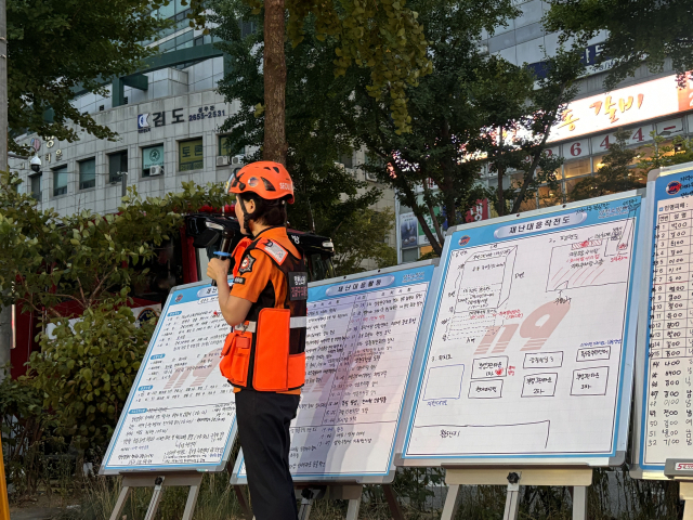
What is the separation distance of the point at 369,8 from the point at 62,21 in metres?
9.43

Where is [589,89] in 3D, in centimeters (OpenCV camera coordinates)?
(1228, -862, 3969)

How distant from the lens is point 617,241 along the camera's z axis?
12.1 feet

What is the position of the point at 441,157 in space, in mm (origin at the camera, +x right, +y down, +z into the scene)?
(2441, -2636, 20234)

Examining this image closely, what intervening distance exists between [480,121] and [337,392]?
1664 centimetres

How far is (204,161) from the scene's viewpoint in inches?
1654

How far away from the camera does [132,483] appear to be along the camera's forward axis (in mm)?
5383

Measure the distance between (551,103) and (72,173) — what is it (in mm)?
33049

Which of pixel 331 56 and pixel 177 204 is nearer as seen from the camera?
pixel 177 204

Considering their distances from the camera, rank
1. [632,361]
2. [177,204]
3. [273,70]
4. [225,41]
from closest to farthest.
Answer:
[632,361] → [273,70] → [177,204] → [225,41]

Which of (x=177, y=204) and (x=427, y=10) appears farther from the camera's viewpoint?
(x=427, y=10)

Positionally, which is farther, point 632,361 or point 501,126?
point 501,126

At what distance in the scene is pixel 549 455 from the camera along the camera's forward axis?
3.44m

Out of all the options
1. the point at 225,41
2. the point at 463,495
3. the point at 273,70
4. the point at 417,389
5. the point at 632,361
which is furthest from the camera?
the point at 225,41

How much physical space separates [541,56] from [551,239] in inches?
1557

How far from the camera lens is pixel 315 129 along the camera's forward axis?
1934cm

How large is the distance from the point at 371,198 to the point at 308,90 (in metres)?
4.35

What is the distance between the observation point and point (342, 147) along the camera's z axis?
19641 millimetres

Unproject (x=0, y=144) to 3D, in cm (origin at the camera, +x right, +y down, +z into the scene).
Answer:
(-394, -131, 894)

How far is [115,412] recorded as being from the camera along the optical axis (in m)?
7.06

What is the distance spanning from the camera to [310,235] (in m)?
8.16

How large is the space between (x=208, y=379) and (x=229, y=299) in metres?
1.54

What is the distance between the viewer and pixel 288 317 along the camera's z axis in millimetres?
3984
